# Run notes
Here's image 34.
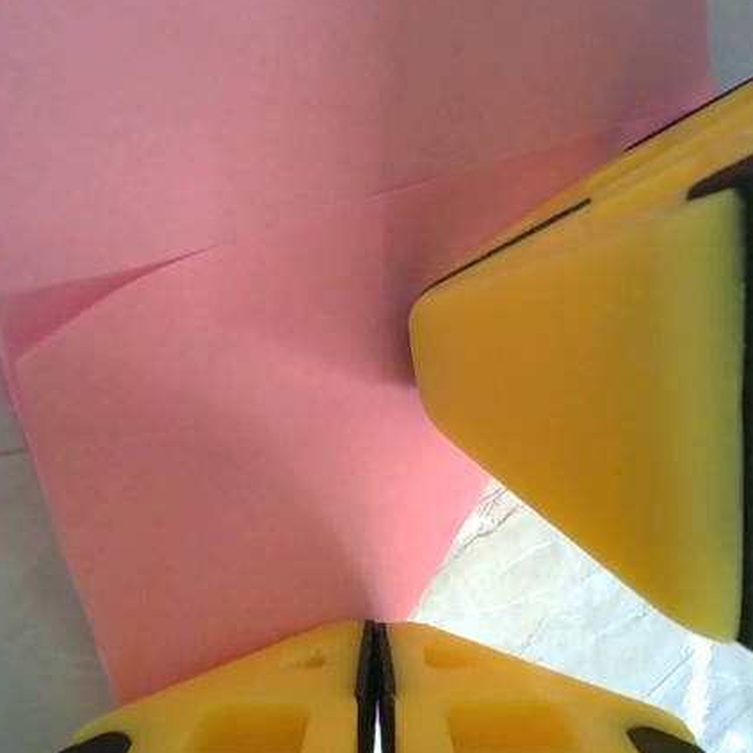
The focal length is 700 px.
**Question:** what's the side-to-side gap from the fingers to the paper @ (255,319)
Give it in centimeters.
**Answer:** Left: 1.2 cm.

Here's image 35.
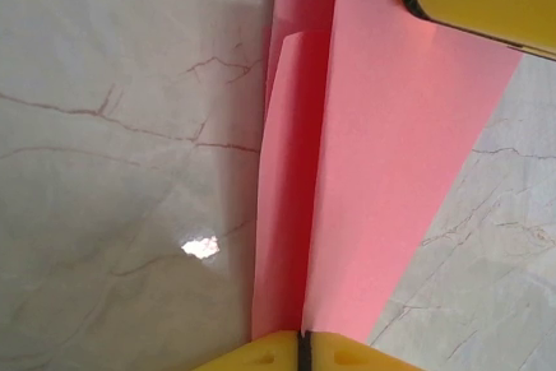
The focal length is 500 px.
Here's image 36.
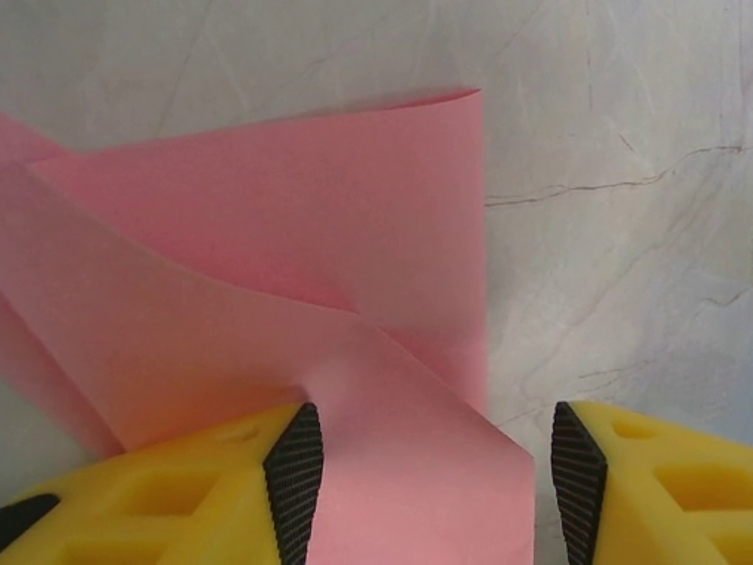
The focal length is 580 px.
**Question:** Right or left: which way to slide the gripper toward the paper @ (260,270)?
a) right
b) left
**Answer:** b) left

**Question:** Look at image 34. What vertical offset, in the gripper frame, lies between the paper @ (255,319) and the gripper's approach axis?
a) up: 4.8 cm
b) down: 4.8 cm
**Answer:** a) up: 4.8 cm

